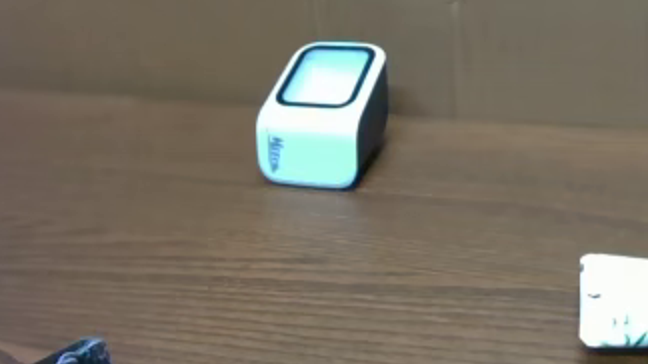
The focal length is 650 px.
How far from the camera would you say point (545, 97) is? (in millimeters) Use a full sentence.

Point (545, 97) has a depth from the camera of 597 millimeters.

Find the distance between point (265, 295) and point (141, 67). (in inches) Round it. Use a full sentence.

The distance of point (265, 295) from point (141, 67) is about 18 inches.

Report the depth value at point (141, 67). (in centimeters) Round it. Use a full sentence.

Along the camera's viewing axis, point (141, 67) is 80 centimeters out.

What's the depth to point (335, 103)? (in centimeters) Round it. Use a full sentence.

Relative to the camera, point (335, 103) sits at a depth of 53 centimeters.

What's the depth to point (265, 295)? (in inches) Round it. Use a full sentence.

The camera sees point (265, 295) at a depth of 17 inches.

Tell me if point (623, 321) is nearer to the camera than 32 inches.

Yes.

